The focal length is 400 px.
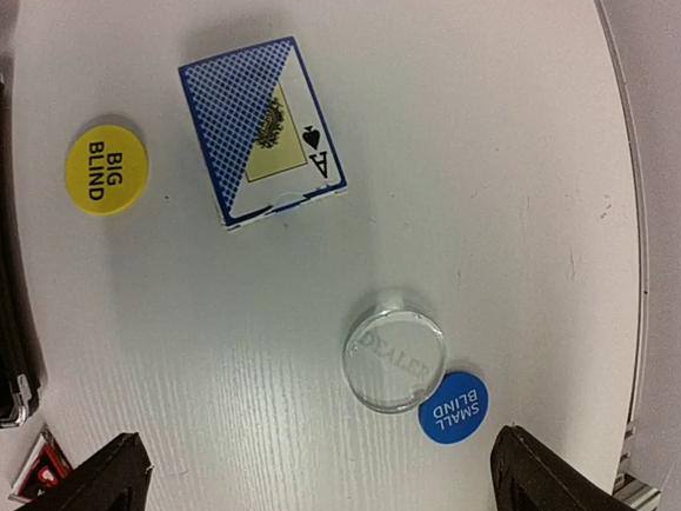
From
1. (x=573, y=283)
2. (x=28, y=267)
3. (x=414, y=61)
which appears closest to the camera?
(x=28, y=267)

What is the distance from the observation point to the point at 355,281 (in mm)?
229

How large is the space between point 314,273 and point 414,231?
0.064 metres

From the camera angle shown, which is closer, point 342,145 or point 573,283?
point 342,145

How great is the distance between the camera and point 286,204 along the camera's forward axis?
197 mm

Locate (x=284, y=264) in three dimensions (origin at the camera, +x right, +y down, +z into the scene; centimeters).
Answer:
(-3.1, 0.5, 21.9)

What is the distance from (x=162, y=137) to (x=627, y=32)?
15.88 inches

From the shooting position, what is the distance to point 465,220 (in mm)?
244

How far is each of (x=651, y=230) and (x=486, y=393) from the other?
0.221m

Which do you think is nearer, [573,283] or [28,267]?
[28,267]

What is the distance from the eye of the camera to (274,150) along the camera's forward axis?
19.5cm

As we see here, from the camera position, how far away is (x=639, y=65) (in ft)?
0.902

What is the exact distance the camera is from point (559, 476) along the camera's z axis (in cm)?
6.8

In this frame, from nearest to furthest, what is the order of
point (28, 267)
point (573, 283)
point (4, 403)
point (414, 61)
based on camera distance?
1. point (4, 403)
2. point (28, 267)
3. point (414, 61)
4. point (573, 283)

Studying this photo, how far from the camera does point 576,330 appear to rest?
271 mm

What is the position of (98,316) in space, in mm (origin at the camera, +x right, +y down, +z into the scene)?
(-134, 34, 195)

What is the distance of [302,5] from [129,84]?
0.115 meters

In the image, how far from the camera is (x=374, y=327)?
227 millimetres

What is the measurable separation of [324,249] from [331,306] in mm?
33

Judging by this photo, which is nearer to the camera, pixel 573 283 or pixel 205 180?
pixel 205 180

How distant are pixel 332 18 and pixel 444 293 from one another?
184 millimetres

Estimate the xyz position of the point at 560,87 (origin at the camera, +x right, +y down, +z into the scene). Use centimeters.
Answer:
(17.2, -12.9, 26.5)

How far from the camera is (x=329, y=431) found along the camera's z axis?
22.7 cm
